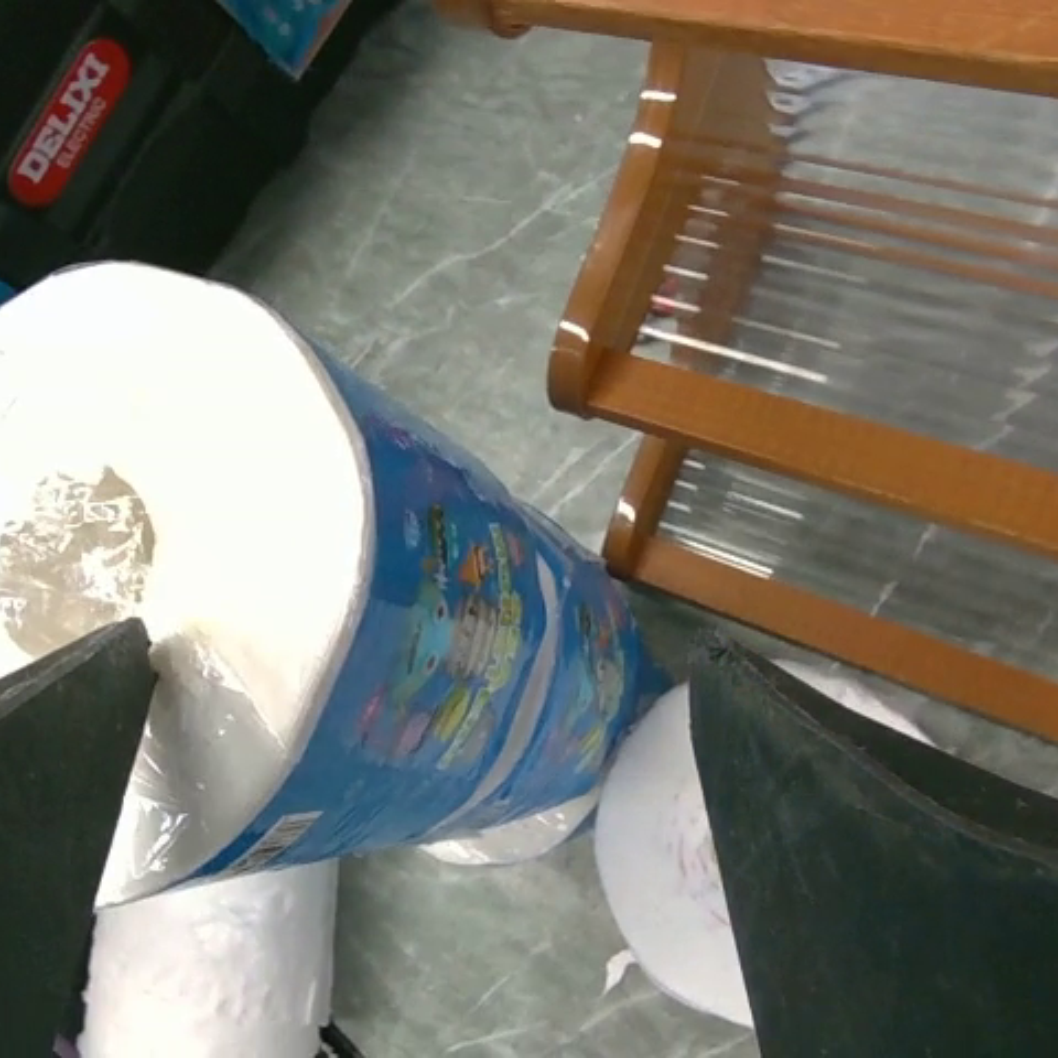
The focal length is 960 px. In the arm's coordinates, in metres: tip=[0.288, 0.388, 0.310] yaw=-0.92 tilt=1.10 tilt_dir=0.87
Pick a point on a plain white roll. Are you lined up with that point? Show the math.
Plain white roll: pixel (655, 858)
Where the gripper would land, going straight down: (709, 685)
Gap right in the picture ≈ -0.002 m
Gap up in the picture ≈ -0.057 m
Picture right, in the arm's axes = (cos(yaw), sin(yaw)) = (cos(-0.92), sin(-0.92)) = (0.606, -0.796)
Picture up, in the arm's axes = (-sin(yaw), cos(yaw)) = (0.796, 0.606)
Move = gap right × picture right + gap up × picture up = -0.002 × (0.606, -0.796) + (-0.057) × (0.796, 0.606) = (-0.047, -0.033) m
New position = tip + move = (0.288, 0.388) + (-0.047, -0.033) = (0.241, 0.355) m
Length of the move = √((-0.047)² + (-0.033)²) = 0.057 m
Lined up (within 0.02 m)? 0.057 ≥ 0.02, so no
